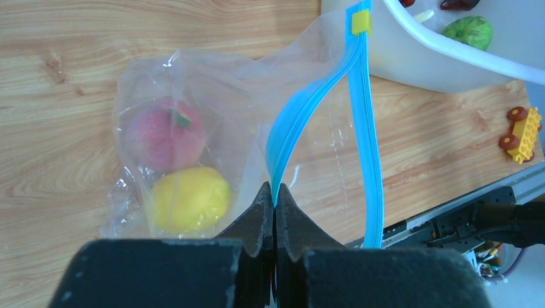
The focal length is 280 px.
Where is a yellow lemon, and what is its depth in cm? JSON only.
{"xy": [189, 192], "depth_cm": 30.4}
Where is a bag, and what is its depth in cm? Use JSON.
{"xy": [214, 110], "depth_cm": 33.6}
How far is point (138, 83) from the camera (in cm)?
30.9
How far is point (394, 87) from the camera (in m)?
0.436
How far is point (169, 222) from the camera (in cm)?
29.5
